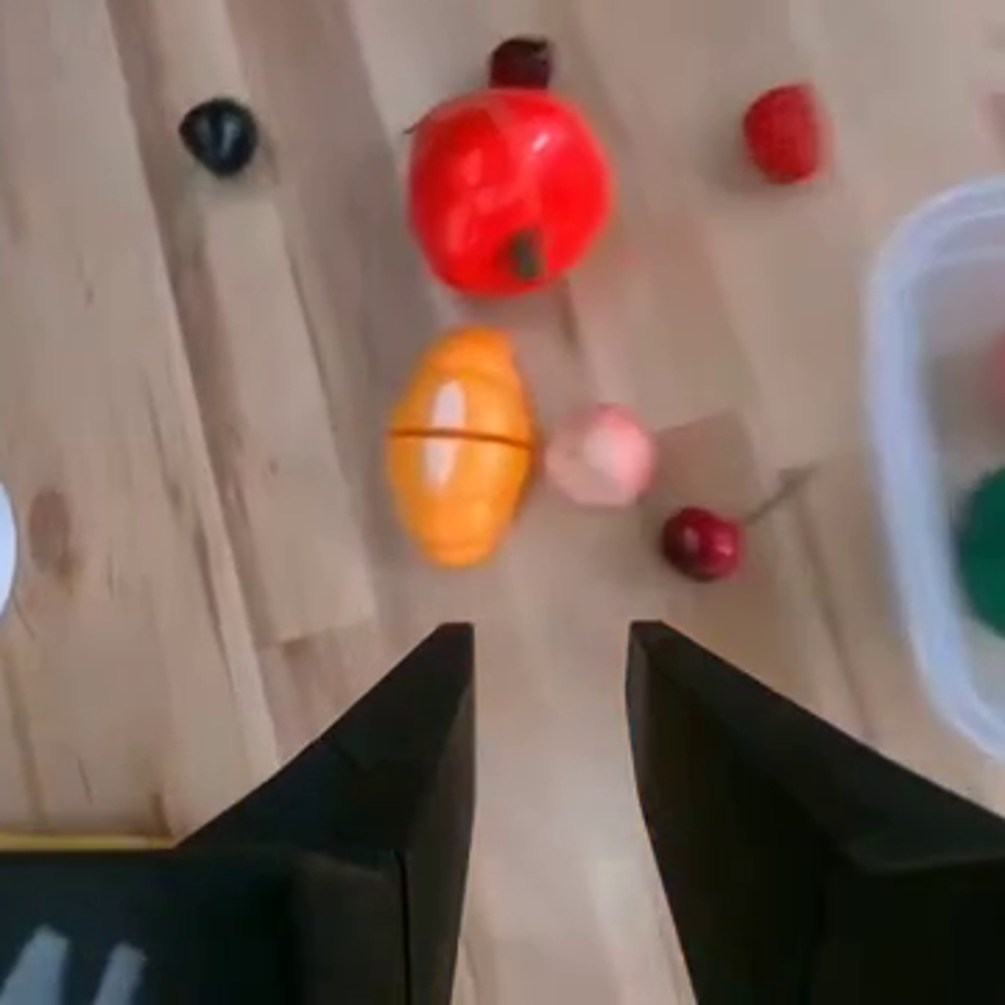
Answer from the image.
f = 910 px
The dark cherry at [219, 127] would vanish from the frame earliest under a pan in which direction, left or right? Answer: Right.
Tapping the dark cherry at [219, 127] on its right edge sends it which way, away from the centre or toward the centre of the image? Answer: Away from the centre.
If this photo were turned upside down, which would then appear lower in it: the red cherry at [702, 540] or the dark cherry at [219, 127]? Answer: The dark cherry.
If you scatter-plot the objects' pixel coordinates on matplotlib's default y-up axes without inverting them, which of the dark cherry at [219, 127] or the red cherry at [702, 540] is plotted higher? Answer: The red cherry.
